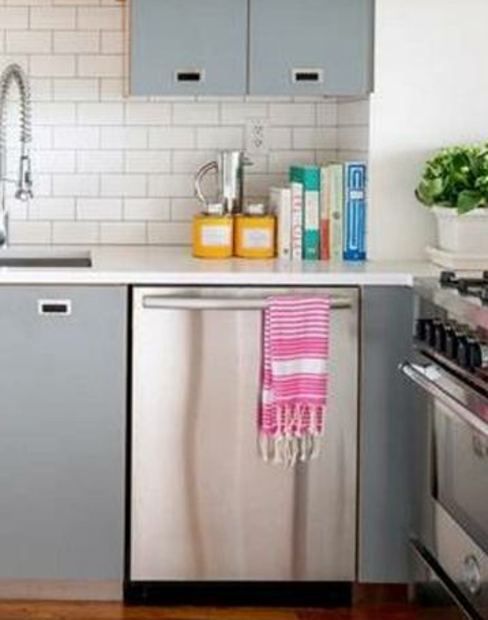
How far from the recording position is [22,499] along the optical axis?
3090 millimetres

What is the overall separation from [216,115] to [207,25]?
46 centimetres

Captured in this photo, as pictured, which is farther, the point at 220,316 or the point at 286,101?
the point at 286,101

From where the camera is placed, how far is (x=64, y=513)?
10.2 ft

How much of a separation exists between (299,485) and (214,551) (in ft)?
0.99

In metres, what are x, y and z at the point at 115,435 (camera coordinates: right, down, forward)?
(-0.37, 0.35, 3.09)

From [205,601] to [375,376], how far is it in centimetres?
81

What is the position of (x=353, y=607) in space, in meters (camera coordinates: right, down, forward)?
(0.31, 0.84, 3.26)

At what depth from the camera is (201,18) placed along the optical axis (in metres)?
3.23

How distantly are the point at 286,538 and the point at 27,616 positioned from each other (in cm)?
76

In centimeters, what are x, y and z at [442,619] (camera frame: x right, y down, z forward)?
(49, 77, 290)

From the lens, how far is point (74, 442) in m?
3.08

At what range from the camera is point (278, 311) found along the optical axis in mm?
3028

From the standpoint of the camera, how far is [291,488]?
10.4ft

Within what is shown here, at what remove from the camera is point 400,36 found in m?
3.31

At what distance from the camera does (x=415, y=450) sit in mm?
3093

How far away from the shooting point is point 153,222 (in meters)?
3.69

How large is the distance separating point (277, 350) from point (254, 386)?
13 cm

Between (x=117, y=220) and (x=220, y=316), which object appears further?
(x=117, y=220)

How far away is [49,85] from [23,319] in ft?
3.16
